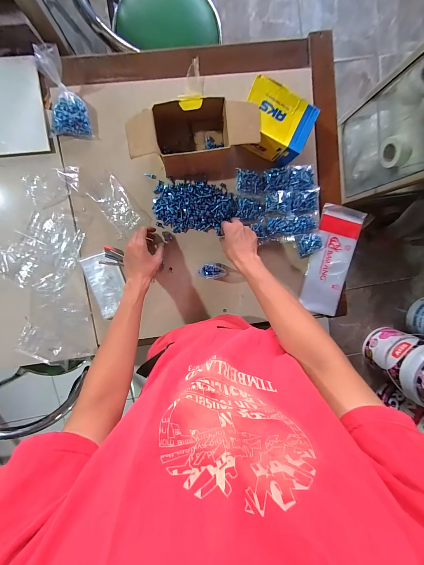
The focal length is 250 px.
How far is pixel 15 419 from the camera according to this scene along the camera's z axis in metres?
1.46

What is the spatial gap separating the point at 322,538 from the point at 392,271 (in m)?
1.59

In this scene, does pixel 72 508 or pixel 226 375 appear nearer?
pixel 72 508

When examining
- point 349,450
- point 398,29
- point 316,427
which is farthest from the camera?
point 398,29

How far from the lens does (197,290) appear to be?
2.102 feet

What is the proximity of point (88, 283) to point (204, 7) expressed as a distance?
0.98 meters

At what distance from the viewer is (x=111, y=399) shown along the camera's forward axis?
1.195 feet

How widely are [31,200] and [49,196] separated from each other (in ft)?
0.13

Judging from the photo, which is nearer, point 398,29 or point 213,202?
point 213,202

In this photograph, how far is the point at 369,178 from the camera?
1.10m

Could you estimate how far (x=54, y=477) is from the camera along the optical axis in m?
0.24

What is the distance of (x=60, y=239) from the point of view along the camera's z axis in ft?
1.93

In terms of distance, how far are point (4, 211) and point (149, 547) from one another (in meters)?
0.68

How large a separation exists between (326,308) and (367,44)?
4.962 ft

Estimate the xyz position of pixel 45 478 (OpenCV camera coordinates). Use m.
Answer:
(-0.155, 0.182, 0.232)

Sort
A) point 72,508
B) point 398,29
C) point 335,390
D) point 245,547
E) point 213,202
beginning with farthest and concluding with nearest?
point 398,29 → point 213,202 → point 335,390 → point 72,508 → point 245,547

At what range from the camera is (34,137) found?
606 millimetres

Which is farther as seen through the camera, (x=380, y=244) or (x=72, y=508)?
(x=380, y=244)

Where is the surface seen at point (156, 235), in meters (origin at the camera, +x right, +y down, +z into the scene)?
(-0.135, -0.115, 0.607)

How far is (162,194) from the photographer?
589 millimetres

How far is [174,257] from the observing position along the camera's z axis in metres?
0.62

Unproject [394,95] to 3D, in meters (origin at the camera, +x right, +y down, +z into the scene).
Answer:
(0.661, -0.677, 0.904)

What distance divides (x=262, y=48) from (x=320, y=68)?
0.480 ft
